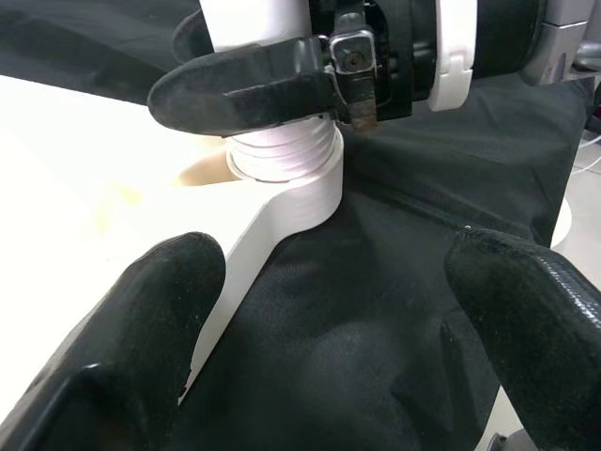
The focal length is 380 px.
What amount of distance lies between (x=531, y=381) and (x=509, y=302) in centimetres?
1.4

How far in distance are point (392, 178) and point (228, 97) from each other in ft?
0.404

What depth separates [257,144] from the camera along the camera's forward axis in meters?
0.147

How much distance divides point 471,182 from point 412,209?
0.038 meters

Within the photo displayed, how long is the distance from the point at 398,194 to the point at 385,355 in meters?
0.090

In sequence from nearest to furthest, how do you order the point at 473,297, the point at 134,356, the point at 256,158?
the point at 134,356, the point at 473,297, the point at 256,158

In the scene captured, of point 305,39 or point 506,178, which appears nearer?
point 305,39

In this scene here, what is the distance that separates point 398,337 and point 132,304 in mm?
116

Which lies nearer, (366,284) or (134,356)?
(134,356)

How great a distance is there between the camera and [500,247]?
0.258ft

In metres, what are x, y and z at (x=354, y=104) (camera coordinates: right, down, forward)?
(0.014, -0.036, 0.113)

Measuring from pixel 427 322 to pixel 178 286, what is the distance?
11.4 cm

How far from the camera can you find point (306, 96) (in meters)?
0.109

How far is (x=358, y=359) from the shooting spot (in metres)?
0.151

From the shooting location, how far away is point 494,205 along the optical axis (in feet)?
0.643

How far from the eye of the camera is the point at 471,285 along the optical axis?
0.284ft

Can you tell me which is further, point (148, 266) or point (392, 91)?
point (392, 91)

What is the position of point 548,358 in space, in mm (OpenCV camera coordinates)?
(41, 22, 64)

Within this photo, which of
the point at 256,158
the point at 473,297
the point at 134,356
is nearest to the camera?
the point at 134,356

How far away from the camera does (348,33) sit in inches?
4.01

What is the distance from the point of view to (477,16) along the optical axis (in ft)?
0.333

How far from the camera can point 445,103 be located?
0.119 meters

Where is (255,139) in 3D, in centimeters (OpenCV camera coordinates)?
(-1.9, -3.3, 14.5)
